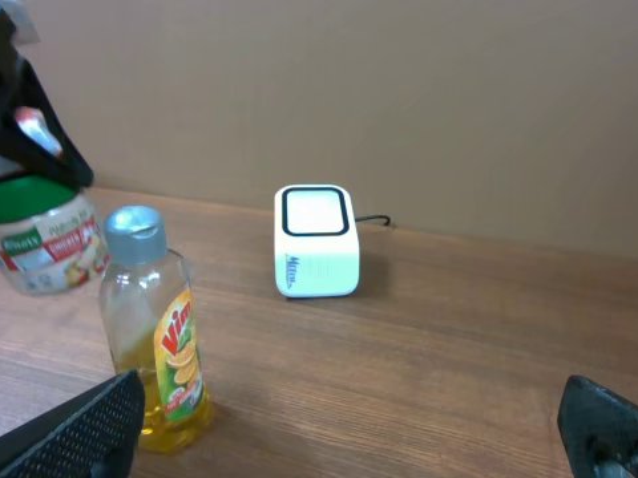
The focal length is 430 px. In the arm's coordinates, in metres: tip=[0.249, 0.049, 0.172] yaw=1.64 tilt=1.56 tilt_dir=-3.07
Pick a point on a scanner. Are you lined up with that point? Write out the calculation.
Scanner: at (317, 239)
Spot straight below the gripper: below the image
Gap right in the image ≈ -0.033 m
Gap up in the image ≈ 0.337 m
Image right, in the arm's axes = (cos(yaw), sin(yaw)) = (cos(1.64), sin(1.64)) = (-0.069, 0.998)
Image up, in the arm's axes = (-sin(yaw), cos(yaw)) = (-0.998, -0.069)
Move = gap right × image right + gap up × image up = -0.033 × (-0.069, 0.998) + 0.337 × (-0.998, -0.069) = (-0.334, -0.056) m
Target = tip + move = (0.249, 0.049) + (-0.334, -0.056) = (-0.085, -0.007) m
Length of the move = √((-0.334)² + (-0.056)²) = 0.339 m
Lined up (within 0.02 m)? 0.339 ≥ 0.02, so no
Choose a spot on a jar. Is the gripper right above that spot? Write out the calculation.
Jar: at (40, 239)
Spot straight below the gripper: below the image
Gap right in the image ≈ -0.192 m
Gap up in the image ≈ 0.167 m
Image right, in the arm's axes = (cos(yaw), sin(yaw)) = (cos(1.64), sin(1.64)) = (-0.069, 0.998)
Image up, in the arm's axes = (-sin(yaw), cos(yaw)) = (-0.998, -0.069)
Move = gap right × image right + gap up × image up = -0.192 × (-0.069, 0.998) + 0.167 × (-0.998, -0.069) = (-0.153, -0.203) m
Target = tip + move = (0.249, 0.049) + (-0.153, -0.203) = (0.096, -0.154) m
Length of the move = √((-0.153)² + (-0.203)²) = 0.254 m
Lined up (within 0.02 m)? 0.254 ≥ 0.02, so no
